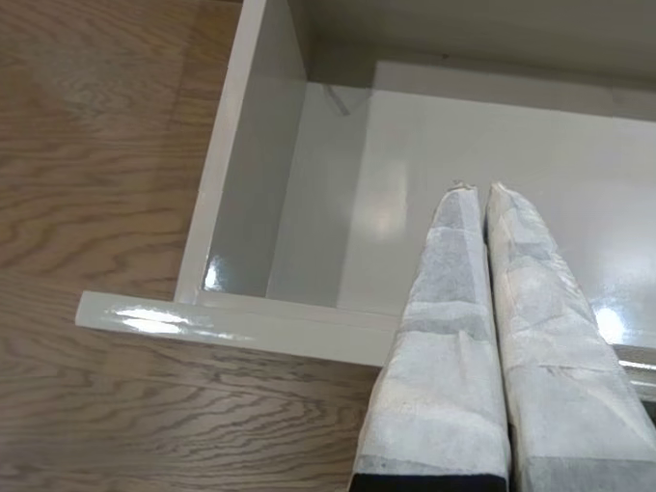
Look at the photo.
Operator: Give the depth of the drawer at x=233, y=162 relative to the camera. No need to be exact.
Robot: From where the picture was taken, the drawer at x=233, y=162 is about 42 centimeters away.
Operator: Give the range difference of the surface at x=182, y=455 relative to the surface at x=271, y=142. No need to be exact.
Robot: Measured from the camera, the surface at x=182, y=455 sits behind the surface at x=271, y=142 by 39 centimeters.
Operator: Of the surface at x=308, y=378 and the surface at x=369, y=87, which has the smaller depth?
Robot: Weighing the surface at x=308, y=378 against the surface at x=369, y=87 for camera distance, the nearer is the surface at x=369, y=87.
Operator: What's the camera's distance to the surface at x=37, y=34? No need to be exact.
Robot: Measured from the camera, the surface at x=37, y=34 is 112 centimeters away.
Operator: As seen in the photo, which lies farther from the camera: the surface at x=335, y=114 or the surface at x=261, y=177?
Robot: Of the surface at x=335, y=114 and the surface at x=261, y=177, the one with the larger depth is the surface at x=335, y=114.
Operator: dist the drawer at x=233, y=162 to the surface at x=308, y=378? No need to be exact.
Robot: Measured point to point, the drawer at x=233, y=162 and the surface at x=308, y=378 are 53 centimeters apart.
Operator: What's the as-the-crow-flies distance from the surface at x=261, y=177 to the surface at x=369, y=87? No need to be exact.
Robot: The direct distance between the surface at x=261, y=177 and the surface at x=369, y=87 works out to 16 centimeters.
